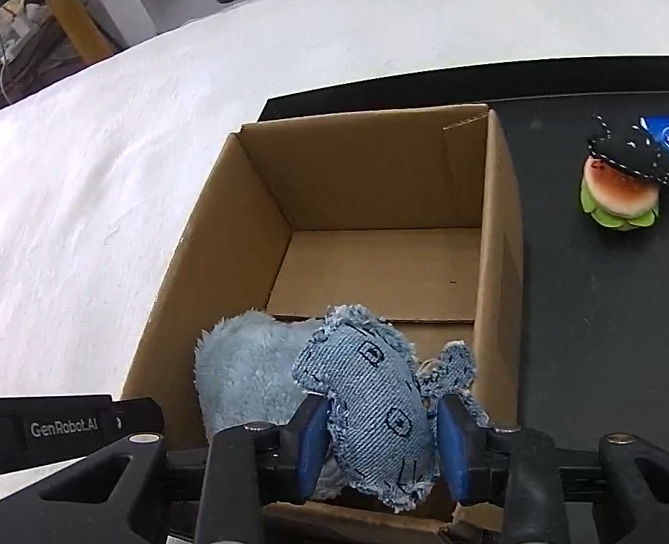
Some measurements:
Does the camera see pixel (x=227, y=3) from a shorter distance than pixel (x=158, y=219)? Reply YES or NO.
NO

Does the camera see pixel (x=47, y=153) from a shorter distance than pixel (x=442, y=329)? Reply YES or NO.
NO

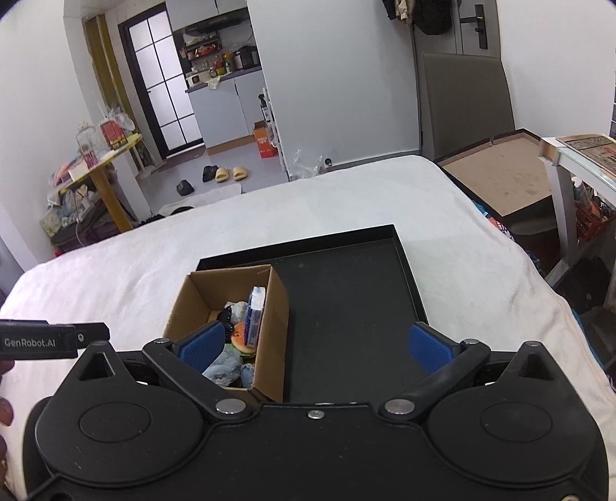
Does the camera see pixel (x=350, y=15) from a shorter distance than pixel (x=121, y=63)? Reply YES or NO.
YES

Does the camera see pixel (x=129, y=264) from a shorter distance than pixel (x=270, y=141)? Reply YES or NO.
YES

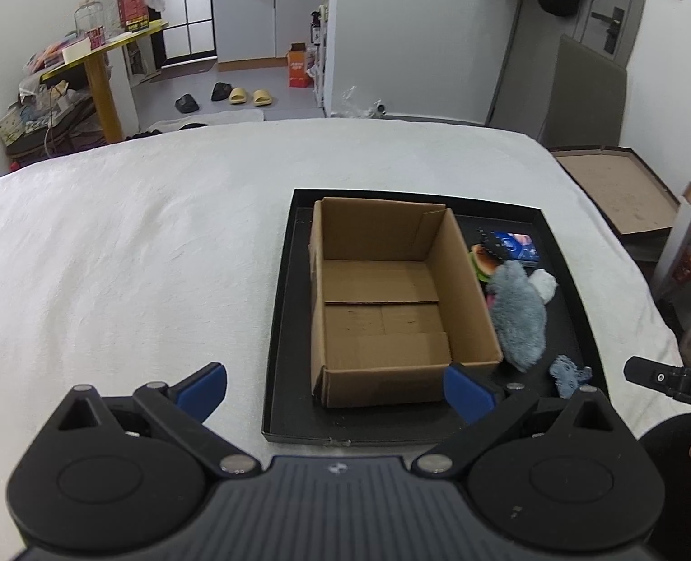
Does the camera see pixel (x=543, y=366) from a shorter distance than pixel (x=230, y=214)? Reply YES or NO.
YES

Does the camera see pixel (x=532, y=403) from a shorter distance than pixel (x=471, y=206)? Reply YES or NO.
YES

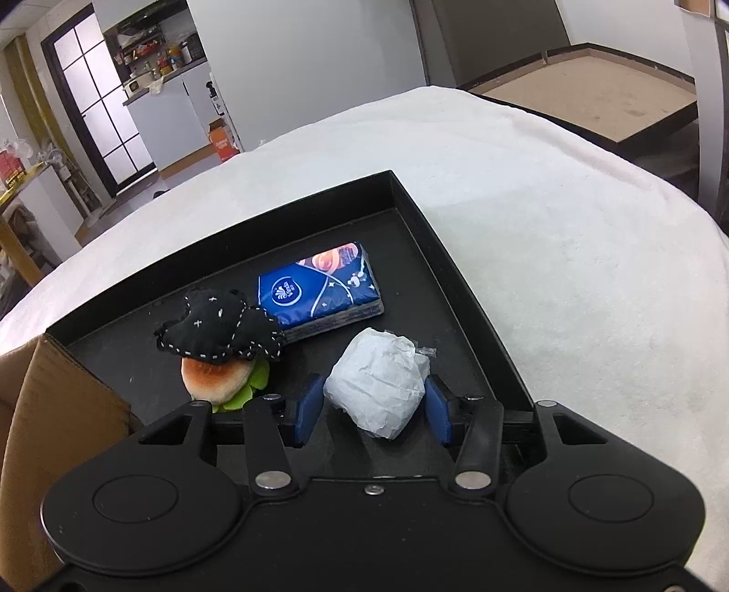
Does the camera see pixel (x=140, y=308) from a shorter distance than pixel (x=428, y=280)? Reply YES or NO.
NO

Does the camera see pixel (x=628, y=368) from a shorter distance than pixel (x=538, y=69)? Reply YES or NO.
YES

